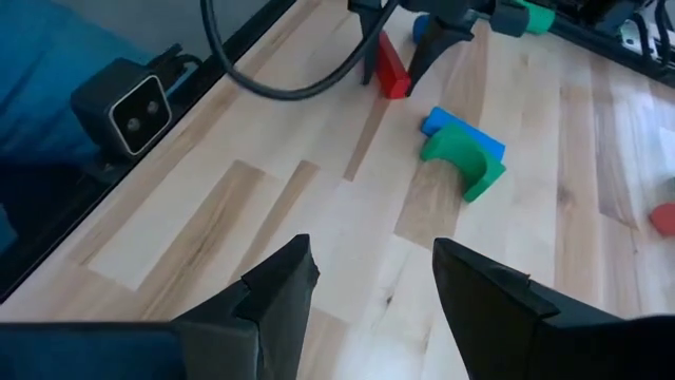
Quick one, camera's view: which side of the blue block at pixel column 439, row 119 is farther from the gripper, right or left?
right

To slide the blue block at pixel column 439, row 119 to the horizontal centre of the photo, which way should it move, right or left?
left

